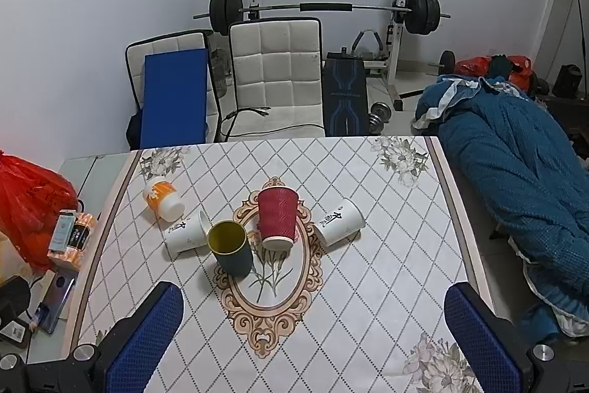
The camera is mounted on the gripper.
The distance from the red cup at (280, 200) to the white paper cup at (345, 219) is fourteen centimetres.
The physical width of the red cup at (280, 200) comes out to seven centimetres.
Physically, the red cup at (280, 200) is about thirteen centimetres in length.
